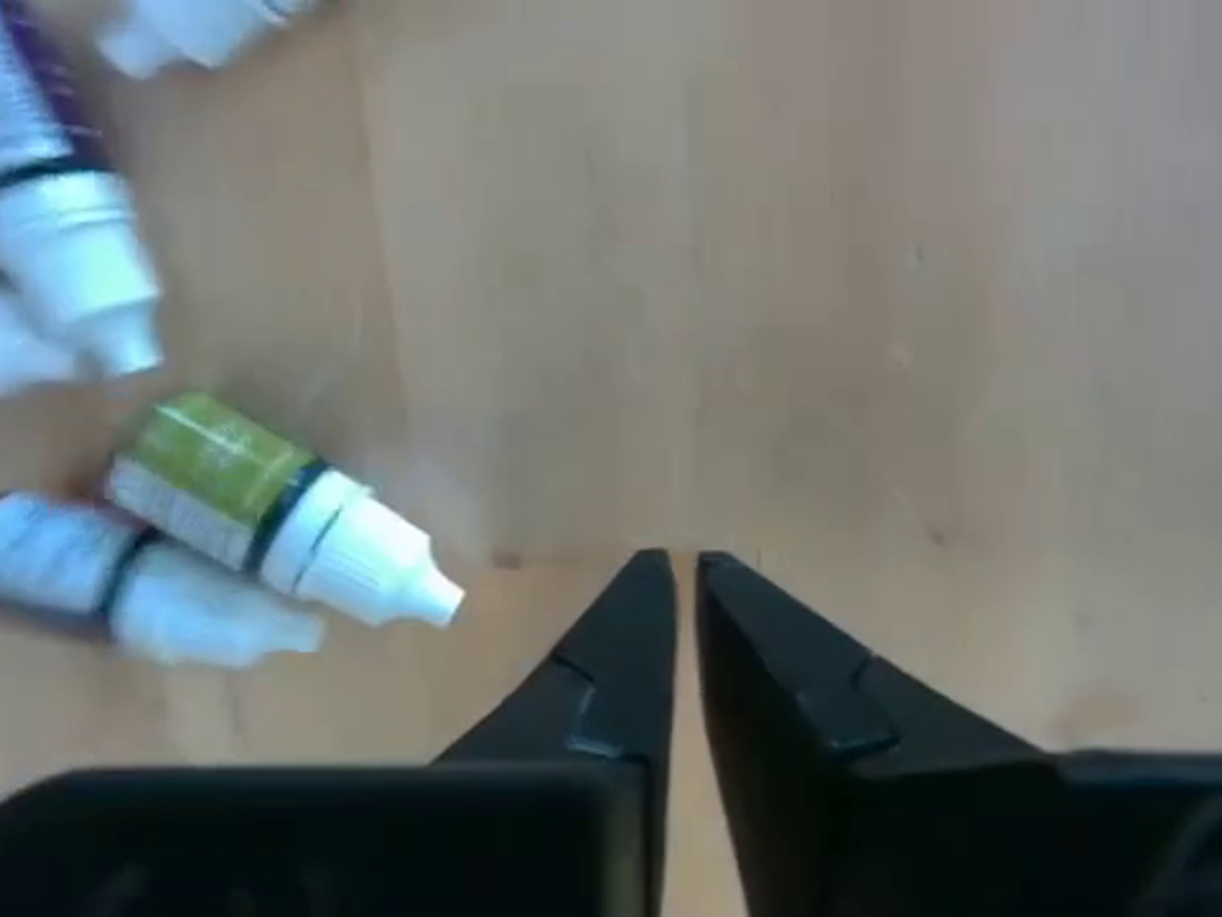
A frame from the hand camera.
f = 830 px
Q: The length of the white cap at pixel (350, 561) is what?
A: close to 2.6 cm
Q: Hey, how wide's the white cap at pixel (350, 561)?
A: Around 1.6 cm, I'd say.
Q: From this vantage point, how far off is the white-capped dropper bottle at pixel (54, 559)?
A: Around 11.3 cm.
